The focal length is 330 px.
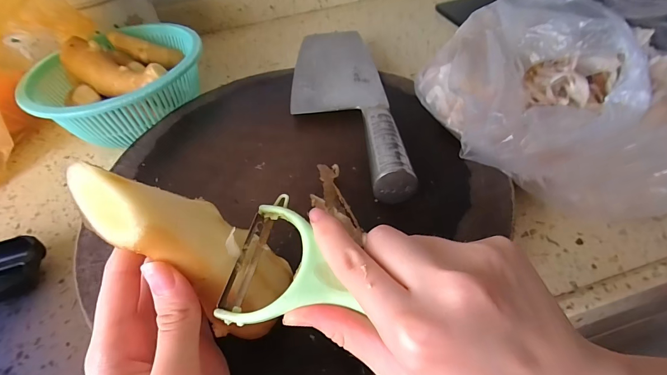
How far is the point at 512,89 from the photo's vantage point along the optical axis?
259 mm

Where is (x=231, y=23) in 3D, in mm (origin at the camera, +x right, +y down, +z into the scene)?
(-179, -287, 587)

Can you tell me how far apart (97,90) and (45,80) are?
0.188ft

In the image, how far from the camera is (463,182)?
0.833 ft

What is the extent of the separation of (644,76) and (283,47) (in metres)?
0.441

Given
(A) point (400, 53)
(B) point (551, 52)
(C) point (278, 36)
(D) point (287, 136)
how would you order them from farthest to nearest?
(C) point (278, 36)
(A) point (400, 53)
(D) point (287, 136)
(B) point (551, 52)

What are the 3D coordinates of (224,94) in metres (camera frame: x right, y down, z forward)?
(-0.122, -0.104, 0.375)

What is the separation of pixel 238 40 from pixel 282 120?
309mm

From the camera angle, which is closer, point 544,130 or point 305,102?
point 544,130

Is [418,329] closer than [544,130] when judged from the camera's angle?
Yes

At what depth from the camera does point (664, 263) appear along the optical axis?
0.241 metres

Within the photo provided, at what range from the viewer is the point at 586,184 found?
0.238 meters

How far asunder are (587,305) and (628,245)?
2.83 inches

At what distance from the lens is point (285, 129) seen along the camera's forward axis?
1.046ft

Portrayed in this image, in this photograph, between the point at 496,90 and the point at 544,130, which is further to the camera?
the point at 496,90

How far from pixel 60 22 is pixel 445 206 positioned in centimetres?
46.5

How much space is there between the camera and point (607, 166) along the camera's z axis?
0.223 metres

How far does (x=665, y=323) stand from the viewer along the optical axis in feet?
3.186

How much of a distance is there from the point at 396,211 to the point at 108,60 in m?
0.364

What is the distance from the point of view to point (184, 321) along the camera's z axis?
0.467 feet

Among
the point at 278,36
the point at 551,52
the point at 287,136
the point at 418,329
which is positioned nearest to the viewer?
the point at 418,329

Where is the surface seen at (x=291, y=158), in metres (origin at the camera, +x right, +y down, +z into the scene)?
(-0.037, -0.025, 0.295)

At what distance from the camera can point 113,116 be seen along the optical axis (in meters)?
0.330
